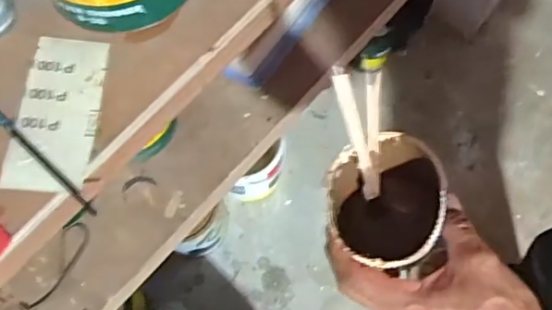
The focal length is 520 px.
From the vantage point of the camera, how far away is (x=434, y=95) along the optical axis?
4.295 ft

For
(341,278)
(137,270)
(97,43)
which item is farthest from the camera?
(137,270)

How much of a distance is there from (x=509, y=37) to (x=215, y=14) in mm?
1060

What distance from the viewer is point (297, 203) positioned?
1.242 meters

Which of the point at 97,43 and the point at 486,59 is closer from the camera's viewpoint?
the point at 97,43

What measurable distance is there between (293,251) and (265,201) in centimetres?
13.4

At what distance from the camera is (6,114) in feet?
1.617

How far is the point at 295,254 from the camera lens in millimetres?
1204

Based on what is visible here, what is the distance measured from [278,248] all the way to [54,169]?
788 millimetres

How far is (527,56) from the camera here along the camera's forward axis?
4.384 ft

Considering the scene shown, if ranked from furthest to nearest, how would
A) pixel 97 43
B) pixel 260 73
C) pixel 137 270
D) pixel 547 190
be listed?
pixel 547 190 > pixel 260 73 > pixel 137 270 > pixel 97 43

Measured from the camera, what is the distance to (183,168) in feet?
2.790

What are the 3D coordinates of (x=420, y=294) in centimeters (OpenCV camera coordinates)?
(9.6, 9.3, 35.0)

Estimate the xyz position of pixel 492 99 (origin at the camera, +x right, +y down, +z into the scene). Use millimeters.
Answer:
(543, -139, 1311)

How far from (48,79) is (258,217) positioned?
30.57 inches

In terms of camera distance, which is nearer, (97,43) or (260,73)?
(97,43)

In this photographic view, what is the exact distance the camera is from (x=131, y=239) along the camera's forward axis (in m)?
0.809

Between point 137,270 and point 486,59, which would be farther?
point 486,59

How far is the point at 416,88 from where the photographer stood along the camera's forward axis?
4.296 feet

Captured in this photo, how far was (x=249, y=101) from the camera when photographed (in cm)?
87.9

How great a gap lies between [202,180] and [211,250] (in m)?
0.376

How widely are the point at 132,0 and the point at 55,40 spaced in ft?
0.331

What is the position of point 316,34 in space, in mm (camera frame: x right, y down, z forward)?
(73, -217, 946)
